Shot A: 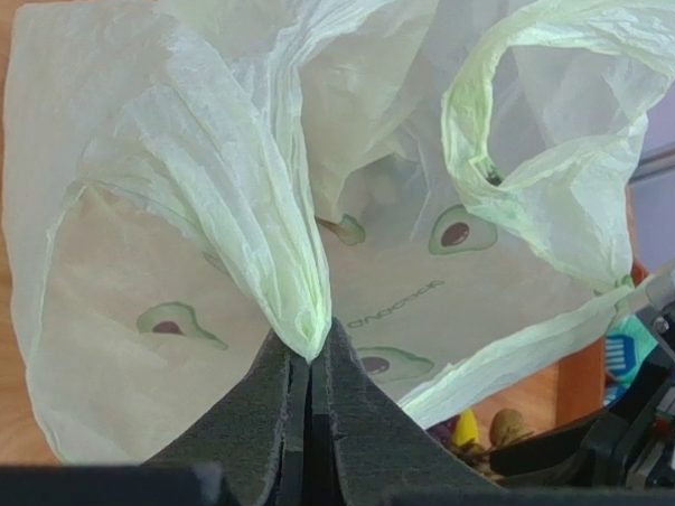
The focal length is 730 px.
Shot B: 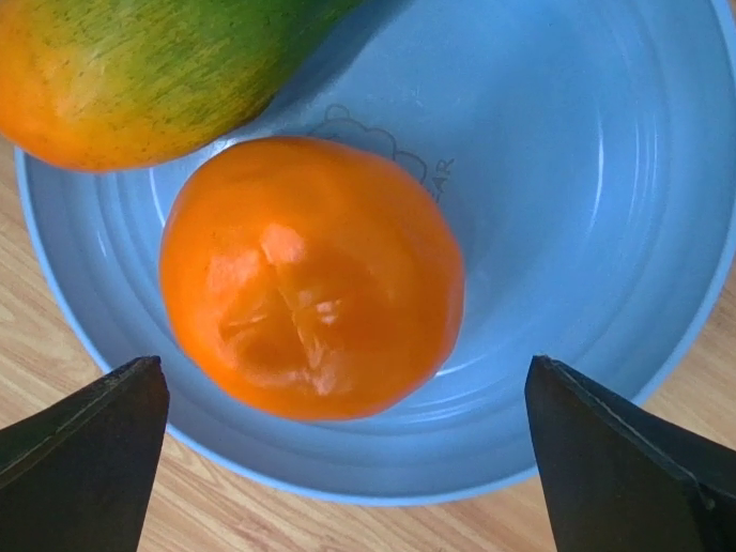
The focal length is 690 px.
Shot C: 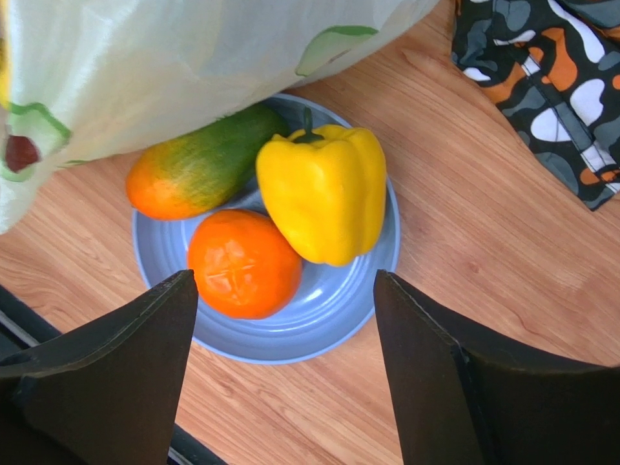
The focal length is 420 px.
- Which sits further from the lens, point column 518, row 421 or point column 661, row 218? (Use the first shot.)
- Point column 661, row 218
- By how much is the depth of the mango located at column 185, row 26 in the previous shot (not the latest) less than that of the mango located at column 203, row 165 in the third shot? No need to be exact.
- 5 inches
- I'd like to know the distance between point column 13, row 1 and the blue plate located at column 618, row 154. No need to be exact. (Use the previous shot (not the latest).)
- 6 inches
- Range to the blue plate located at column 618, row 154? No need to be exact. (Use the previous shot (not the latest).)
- 8 inches
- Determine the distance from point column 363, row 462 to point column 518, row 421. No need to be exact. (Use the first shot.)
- 17 inches
